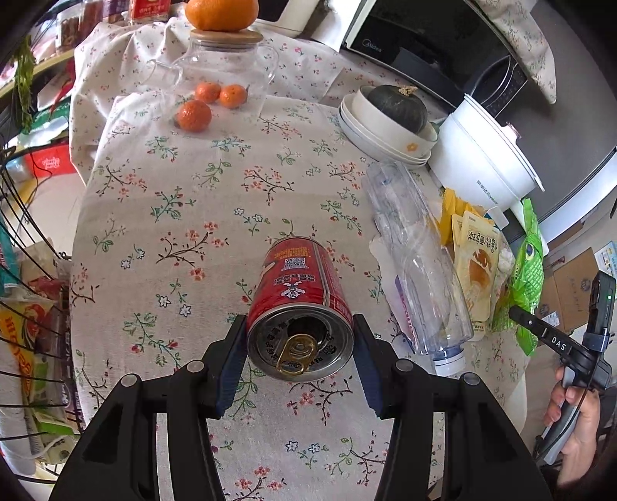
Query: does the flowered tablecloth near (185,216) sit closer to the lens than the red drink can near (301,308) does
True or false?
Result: false
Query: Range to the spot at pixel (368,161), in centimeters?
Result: 31.9 centimeters
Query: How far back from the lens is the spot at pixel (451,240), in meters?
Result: 0.240 meters
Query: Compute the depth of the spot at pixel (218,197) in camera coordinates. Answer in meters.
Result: 0.203 meters
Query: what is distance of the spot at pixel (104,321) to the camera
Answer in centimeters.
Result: 12.2 centimeters
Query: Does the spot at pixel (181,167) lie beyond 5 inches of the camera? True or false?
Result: true
